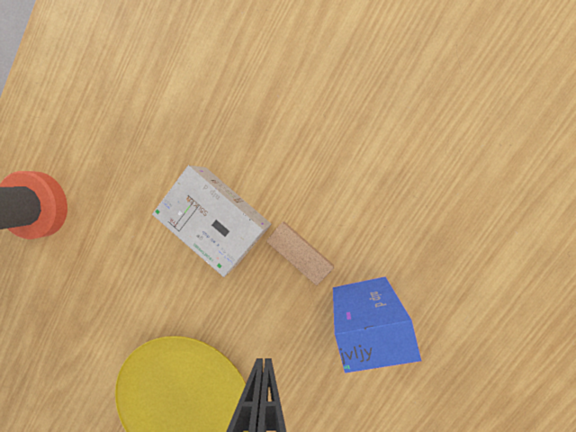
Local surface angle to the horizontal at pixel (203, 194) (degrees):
0
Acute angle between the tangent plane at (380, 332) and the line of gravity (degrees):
90
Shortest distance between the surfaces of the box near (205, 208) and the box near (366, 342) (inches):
4.2
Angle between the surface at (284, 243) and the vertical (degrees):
90
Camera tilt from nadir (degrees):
10
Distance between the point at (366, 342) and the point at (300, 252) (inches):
5.1
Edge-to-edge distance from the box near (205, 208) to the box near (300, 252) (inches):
0.3
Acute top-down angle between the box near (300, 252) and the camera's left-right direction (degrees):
41
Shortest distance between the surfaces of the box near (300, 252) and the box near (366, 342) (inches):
0.7
